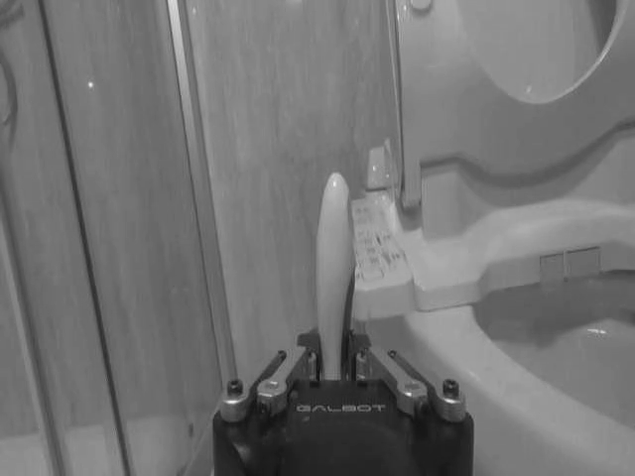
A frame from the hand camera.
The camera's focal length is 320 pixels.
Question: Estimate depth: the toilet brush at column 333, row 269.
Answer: 16.9 centimetres

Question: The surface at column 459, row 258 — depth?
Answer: 43.7 centimetres

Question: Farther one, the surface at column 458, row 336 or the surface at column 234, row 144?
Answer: the surface at column 234, row 144

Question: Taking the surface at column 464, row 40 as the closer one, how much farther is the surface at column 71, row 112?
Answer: 28.7 centimetres

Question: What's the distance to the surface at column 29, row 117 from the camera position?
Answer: 75.7 centimetres

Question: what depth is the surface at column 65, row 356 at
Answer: 75.2 centimetres

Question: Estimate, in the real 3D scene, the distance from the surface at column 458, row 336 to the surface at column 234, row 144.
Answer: 60.1 centimetres

